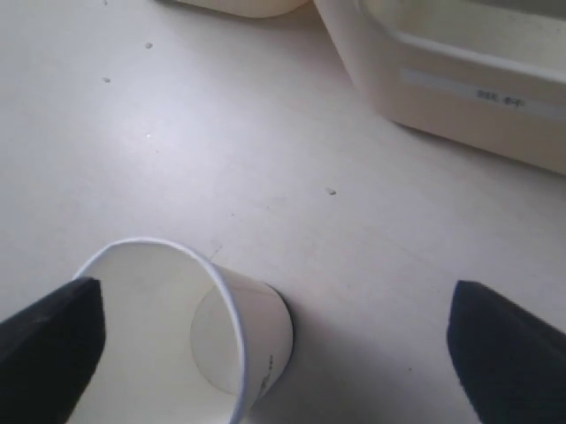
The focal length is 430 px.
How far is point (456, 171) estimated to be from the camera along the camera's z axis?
0.662 feet

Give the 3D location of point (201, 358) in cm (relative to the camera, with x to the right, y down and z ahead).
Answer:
(-4.0, 8.3, 22.0)

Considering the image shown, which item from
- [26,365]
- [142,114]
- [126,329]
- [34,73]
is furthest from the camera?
[34,73]

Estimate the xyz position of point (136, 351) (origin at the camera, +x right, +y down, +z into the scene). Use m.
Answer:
(-0.061, 0.066, 0.184)

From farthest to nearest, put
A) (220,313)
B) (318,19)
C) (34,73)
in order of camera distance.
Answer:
(34,73) → (318,19) → (220,313)

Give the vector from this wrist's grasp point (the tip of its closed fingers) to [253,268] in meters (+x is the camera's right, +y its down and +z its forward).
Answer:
(-0.014, 0.007, 0.103)

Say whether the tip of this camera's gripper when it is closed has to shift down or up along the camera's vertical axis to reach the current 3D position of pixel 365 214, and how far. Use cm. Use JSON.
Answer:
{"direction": "up", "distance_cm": 2.2}

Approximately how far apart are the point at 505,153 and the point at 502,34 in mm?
64

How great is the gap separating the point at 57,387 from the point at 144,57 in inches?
8.97

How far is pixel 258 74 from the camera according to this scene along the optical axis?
9.83 inches

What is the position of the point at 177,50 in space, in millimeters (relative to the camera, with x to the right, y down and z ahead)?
(-65, -89, 273)

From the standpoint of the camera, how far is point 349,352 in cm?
19.8

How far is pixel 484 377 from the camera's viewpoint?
0.340ft

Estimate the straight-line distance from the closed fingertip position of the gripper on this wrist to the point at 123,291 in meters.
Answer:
0.079

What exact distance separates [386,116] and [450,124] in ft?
0.123

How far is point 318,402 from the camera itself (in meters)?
0.198

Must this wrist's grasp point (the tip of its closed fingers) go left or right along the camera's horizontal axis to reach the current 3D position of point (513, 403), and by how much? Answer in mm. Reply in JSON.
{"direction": "right", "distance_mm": 49}

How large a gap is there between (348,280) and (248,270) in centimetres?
5.2

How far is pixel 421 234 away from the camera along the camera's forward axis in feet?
0.657

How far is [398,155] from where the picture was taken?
0.696 ft

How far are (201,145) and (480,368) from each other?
0.187 metres

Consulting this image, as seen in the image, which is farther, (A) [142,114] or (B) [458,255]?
(A) [142,114]

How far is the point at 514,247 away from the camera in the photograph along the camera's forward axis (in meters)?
0.187

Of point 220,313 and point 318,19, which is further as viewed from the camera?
point 318,19

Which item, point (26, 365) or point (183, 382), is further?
point (183, 382)

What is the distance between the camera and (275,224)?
224 mm

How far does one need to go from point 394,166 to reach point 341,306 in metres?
0.071
